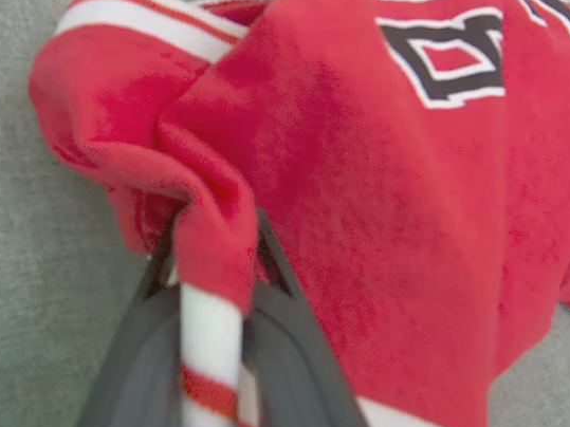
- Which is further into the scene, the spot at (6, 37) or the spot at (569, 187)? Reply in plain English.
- The spot at (569, 187) is more distant.
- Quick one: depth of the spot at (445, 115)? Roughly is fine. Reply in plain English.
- Maybe 13 cm.
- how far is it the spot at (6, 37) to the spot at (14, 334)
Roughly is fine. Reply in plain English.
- Roughly 8 cm.
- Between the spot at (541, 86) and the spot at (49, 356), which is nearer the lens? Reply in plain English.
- The spot at (49, 356) sits closer.
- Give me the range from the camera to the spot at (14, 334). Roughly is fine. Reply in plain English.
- That's 10 cm.
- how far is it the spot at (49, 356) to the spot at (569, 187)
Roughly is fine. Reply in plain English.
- About 15 cm, straight-line.
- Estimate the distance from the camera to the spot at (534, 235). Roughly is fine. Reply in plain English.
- The spot at (534, 235) sits about 16 cm away.
